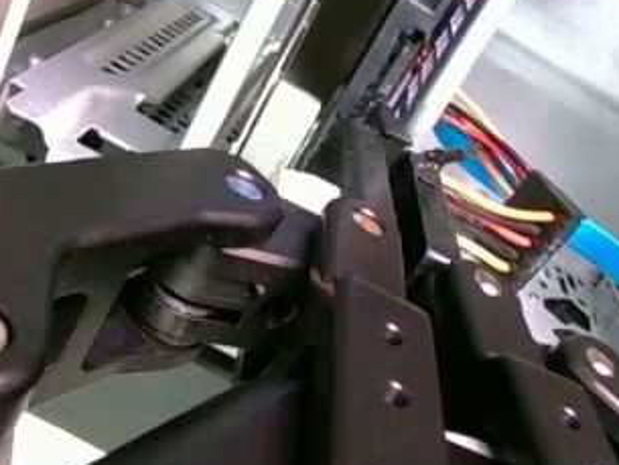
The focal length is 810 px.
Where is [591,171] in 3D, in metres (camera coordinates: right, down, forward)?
(0.111, -0.024, 0.316)

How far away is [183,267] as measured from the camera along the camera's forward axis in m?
0.109

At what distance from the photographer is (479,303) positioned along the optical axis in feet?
0.387

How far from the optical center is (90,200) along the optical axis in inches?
3.76

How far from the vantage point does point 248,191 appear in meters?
0.114

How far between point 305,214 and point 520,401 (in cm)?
4.7

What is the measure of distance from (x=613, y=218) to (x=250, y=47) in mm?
215

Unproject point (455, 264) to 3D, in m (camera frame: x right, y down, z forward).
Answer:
(0.023, 0.005, 0.126)

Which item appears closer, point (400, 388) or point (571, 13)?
point (400, 388)

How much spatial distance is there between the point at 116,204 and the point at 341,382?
0.117ft

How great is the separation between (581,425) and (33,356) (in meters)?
0.063

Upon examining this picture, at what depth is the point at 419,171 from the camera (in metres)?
0.149

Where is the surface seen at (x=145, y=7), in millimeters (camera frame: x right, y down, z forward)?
(-54, -73, 265)

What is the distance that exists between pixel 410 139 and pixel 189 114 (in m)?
0.080

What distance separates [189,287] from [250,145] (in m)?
0.061

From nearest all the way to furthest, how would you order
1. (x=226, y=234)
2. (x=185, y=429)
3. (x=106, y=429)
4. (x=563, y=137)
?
(x=185, y=429) < (x=226, y=234) < (x=106, y=429) < (x=563, y=137)

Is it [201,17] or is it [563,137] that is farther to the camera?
[563,137]

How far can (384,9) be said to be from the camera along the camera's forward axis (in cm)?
15.2

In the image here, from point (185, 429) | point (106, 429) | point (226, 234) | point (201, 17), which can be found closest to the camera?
point (185, 429)

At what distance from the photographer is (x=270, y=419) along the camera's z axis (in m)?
0.083

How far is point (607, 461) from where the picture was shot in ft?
0.295

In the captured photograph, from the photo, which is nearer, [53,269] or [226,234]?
[53,269]

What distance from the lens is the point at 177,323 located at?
11.1cm
